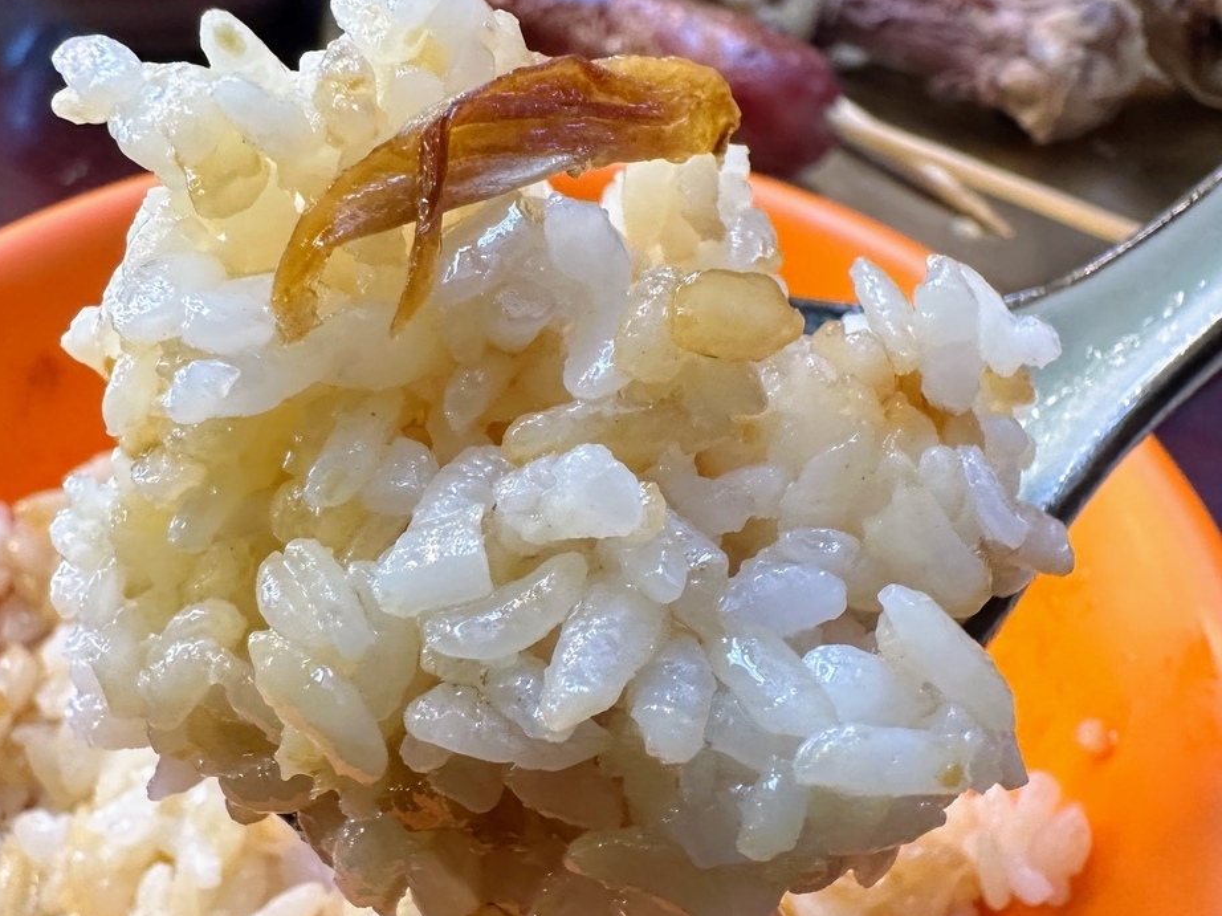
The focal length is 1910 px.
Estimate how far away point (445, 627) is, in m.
0.20
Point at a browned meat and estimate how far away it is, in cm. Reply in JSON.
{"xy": [671, 29], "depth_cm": 37.5}
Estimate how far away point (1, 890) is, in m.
0.27
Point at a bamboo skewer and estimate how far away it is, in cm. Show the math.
Position in the image: (980, 174)
Edges: (830, 113), (1133, 233)
Apparent size = √((1133 − 830)² + (233 − 113)²) = 326 px
Physical size ≈ 5.8 cm
Distance from the camera = focal length × physical size / apparent size = 1910 × 5.8 / 326 = 34.0 cm
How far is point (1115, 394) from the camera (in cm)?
24.4
